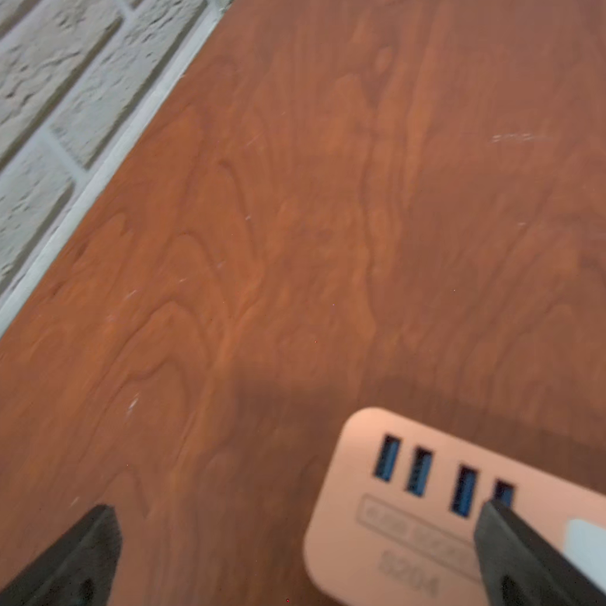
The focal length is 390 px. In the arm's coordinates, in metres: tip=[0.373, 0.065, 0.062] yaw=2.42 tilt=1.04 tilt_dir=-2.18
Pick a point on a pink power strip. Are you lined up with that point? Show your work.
Pink power strip: at (416, 537)
Going straight down, the gripper lands at: (315, 520)
Gap right in the image ≈ 0.027 m
Gap up in the image ≈ -0.004 m
Image right, in the arm's axes = (cos(yaw), sin(yaw)) = (cos(2.42), sin(2.42)) = (-0.751, 0.661)
Image up, in the arm's axes = (-sin(yaw), cos(yaw)) = (-0.661, -0.751)
Move = gap right * image right + gap up * image up = 0.027 * (-0.751, 0.661) + (-0.004) * (-0.661, -0.751) = (-0.018, 0.021) m
Goal = tip + move = (0.373, 0.065) + (-0.018, 0.021) = (0.355, 0.086) m
Distance to move = sqrt((-0.018)^2 + 0.021^2) = 0.028 m
Lined up (within 0.02 m)? 0.028 >= 0.02, so no
